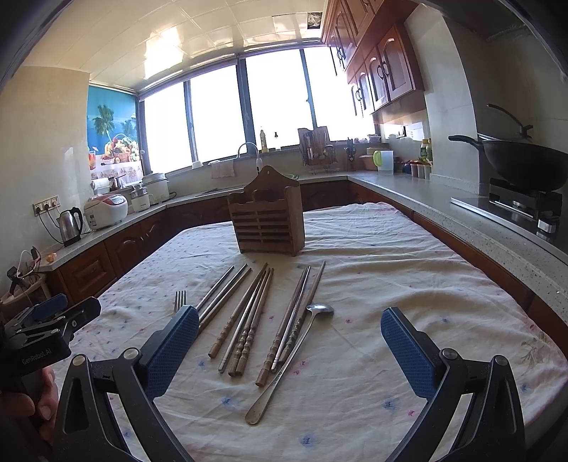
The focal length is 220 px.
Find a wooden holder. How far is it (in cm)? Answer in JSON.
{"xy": [267, 215], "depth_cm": 43.7}
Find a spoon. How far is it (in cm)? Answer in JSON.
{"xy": [255, 413], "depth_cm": 14.5}
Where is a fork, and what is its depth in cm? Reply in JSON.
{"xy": [180, 294], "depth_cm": 34.8}
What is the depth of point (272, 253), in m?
0.470
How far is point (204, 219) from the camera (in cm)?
159.6
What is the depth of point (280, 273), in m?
0.384
